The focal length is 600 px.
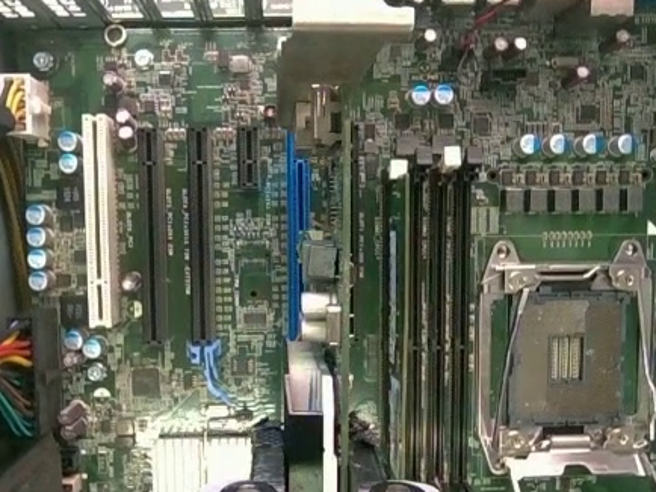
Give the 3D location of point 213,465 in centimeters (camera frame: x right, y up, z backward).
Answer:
(-4.9, -9.5, -25.1)

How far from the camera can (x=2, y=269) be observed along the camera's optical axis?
0.232 metres

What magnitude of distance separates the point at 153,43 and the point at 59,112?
0.159 ft

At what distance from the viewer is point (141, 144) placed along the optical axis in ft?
0.788

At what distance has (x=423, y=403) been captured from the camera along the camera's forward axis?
0.259 m

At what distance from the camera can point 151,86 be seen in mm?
244

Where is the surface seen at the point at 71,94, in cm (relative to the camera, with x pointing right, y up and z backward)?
(-10.7, 6.3, -24.0)

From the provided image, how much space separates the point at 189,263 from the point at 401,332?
94 mm

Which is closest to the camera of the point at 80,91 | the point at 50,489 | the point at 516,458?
the point at 50,489

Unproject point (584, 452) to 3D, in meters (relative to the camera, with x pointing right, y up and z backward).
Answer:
(0.109, -0.089, -0.261)

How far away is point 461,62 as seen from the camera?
0.816ft

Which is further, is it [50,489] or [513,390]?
[513,390]

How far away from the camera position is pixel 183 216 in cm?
24.7

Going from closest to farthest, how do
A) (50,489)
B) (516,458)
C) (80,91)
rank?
1. (50,489)
2. (80,91)
3. (516,458)

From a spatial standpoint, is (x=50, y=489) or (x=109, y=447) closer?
(x=50, y=489)

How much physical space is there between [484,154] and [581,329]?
8.7 centimetres

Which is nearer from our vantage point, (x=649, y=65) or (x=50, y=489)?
(x=50, y=489)

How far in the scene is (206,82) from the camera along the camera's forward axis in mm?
246

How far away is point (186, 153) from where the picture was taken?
24.6 cm

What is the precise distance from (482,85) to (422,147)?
0.043 meters

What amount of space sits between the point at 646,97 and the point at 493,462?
0.170m

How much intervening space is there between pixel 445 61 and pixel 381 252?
8.3 cm

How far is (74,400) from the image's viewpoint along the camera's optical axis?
24.6 cm
